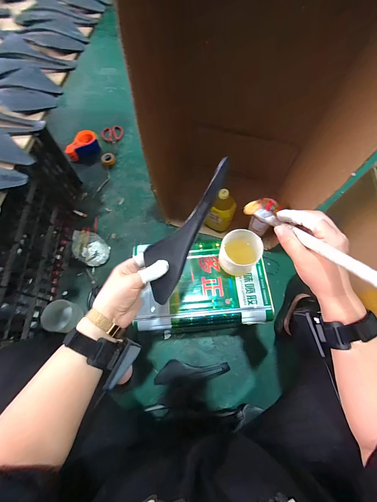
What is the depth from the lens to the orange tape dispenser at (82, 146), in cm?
104.3
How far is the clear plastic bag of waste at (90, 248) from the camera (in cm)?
85.6
